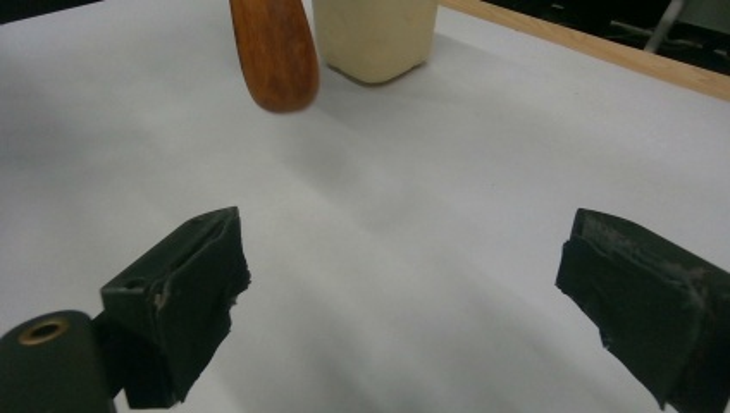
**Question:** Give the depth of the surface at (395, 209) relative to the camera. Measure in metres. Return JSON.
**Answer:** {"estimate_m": 0.226}

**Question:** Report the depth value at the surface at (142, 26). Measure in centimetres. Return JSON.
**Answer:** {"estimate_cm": 39.4}

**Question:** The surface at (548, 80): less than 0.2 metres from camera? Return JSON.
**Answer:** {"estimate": false}

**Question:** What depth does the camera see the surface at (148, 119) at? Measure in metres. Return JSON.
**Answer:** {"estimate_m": 0.286}

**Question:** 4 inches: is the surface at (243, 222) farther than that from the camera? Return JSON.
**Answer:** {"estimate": true}

